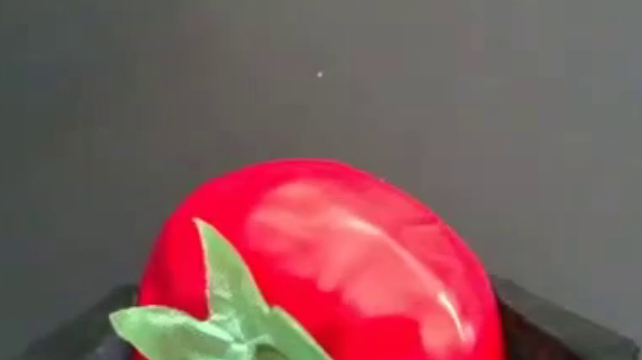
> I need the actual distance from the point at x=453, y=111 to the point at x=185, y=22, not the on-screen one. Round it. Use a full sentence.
The distance separating the point at x=453, y=111 and the point at x=185, y=22 is roughly 8 centimetres.
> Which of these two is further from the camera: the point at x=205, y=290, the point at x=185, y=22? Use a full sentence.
As for the point at x=205, y=290 and the point at x=185, y=22, the farther away is the point at x=185, y=22.
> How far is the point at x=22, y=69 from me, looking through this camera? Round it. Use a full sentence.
Relative to the camera, the point at x=22, y=69 sits at a depth of 15 centimetres.
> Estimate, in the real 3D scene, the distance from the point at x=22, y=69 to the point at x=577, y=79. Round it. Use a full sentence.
The actual distance between the point at x=22, y=69 and the point at x=577, y=79 is close to 15 centimetres.
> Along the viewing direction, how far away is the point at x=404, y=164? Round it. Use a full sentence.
The camera is separated from the point at x=404, y=164 by 15 centimetres.
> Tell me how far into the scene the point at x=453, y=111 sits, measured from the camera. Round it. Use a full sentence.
The point at x=453, y=111 appears at a camera distance of 15 centimetres.
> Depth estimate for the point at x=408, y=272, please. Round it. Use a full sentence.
The point at x=408, y=272 is at a depth of 8 centimetres.
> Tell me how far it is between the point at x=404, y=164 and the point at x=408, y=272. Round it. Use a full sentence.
The segment joining the point at x=404, y=164 and the point at x=408, y=272 has a length of 7 centimetres.
